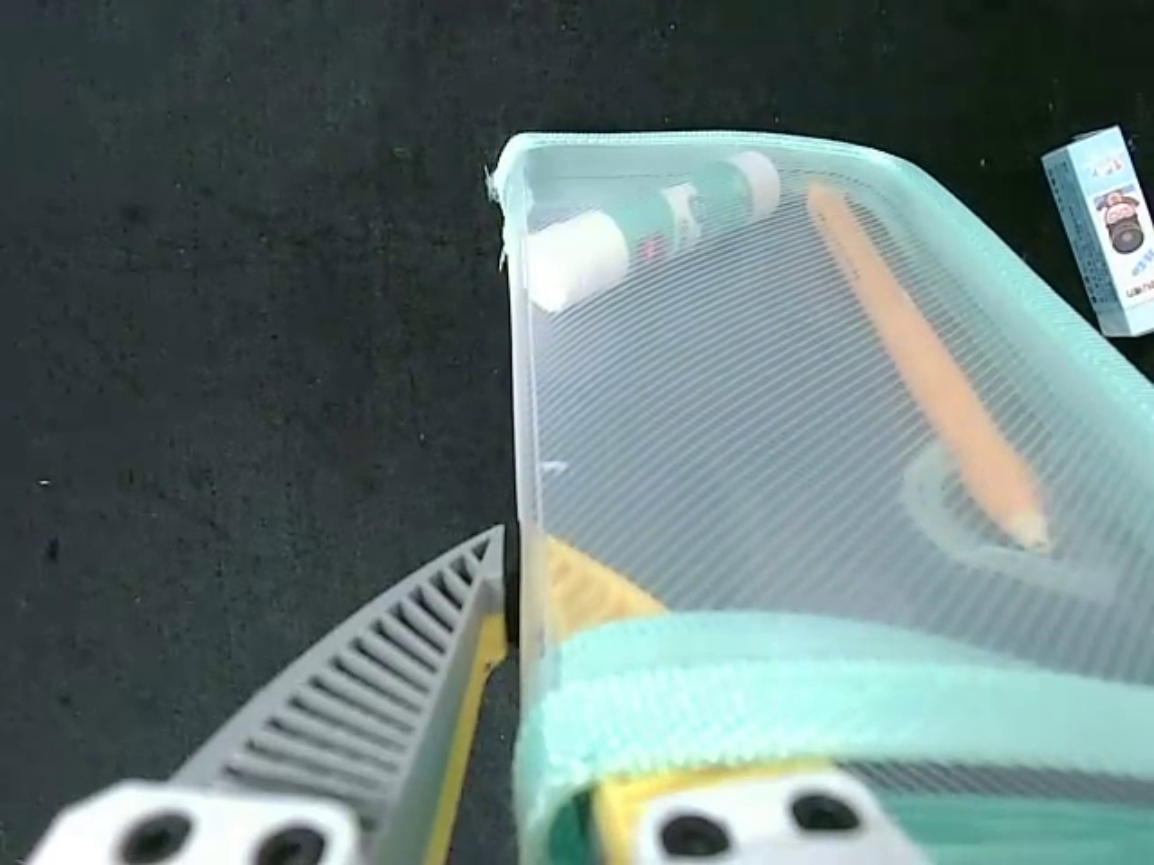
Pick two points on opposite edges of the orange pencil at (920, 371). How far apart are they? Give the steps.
Real size ≈ 1.3 cm
Edges: (904, 382), (948, 354)
Apparent size = √((948 - 904)² + (382 - 354)²) = 52 px
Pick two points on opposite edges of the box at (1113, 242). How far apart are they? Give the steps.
Real size ≈ 6.1 cm
Edges: (1079, 138), (1144, 335)
Apparent size = √((1144 - 1079)² + (335 - 138)²) = 207 px
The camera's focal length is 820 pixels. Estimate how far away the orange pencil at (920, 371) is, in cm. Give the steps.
Depth = focal length · real size / apparent size = 820 · 1.3 / 52 = 20.5 cm
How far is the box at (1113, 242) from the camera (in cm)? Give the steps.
Depth = focal length · real size / apparent size = 820 · 6.1 / 207 = 24.2 cm
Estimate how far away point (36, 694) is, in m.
0.30
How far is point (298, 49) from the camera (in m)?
0.27
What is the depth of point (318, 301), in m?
0.28
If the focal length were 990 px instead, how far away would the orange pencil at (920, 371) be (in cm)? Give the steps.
Depth = focal length · real size / apparent size = 990 · 1.3 / 52 = 24.8 cm
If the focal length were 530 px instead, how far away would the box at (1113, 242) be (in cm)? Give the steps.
Depth = focal length · real size / apparent size = 530 · 6.1 / 207 = 15.6 cm
